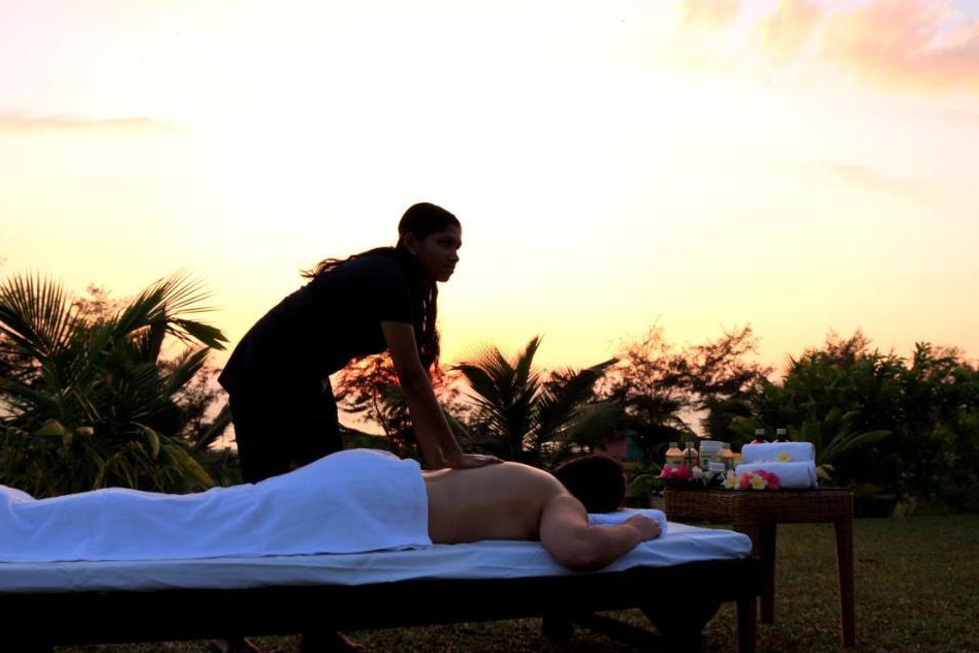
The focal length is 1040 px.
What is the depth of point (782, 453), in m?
4.223
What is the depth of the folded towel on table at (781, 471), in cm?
404.7
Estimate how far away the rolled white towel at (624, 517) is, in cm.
336.6
